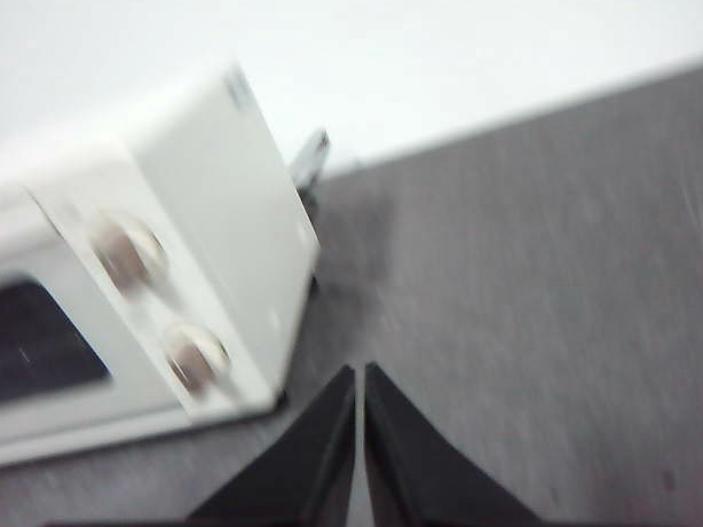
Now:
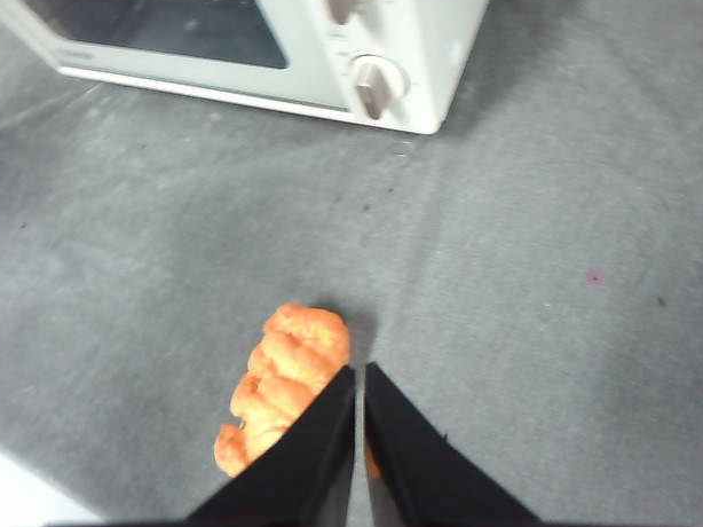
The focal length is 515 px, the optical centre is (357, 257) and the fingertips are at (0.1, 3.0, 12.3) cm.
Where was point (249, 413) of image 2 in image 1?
out of view
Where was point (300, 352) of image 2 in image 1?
out of view
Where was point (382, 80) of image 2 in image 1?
[195, 350]
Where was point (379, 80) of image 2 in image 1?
[192, 350]
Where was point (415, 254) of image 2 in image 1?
out of view
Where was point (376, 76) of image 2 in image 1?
[186, 345]
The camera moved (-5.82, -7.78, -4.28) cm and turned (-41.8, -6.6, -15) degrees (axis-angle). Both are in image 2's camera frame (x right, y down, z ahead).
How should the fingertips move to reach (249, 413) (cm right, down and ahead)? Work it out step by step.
Same point in image 1: out of view, so can't triangulate
Depth by eye ≈ 29.4 cm
Right of the camera = (x - centre x) * depth / focal length = (249 - 357) * 29.4 / 515 = -6.2 cm
Down from the camera = (y - centre y) * depth / focal length = (413 - 257) * 29.4 / 515 = 8.9 cm
Offset = (right, down, depth) - fingertips = (-6.2, 8.9, 29.4) - (0.1, 3.0, 12.3) = (-6.3, 5.9, 17.1) cm
Between the fingers? no
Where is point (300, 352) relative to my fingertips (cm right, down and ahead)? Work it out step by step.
Same point in image 1: out of view, so can't triangulate
Depth by eye ≈ 30.2 cm
Right of the camera = (x - centre x) * depth / focal length = (300 - 357) * 30.2 / 515 = -3.3 cm
Down from the camera = (y - centre y) * depth / focal length = (352 - 257) * 30.2 / 515 = 5.6 cm
Offset = (right, down, depth) - fingertips = (-3.3, 5.6, 30.2) - (0.1, 3.0, 12.3) = (-3.4, 2.6, 17.9) cm
Between the fingers? no
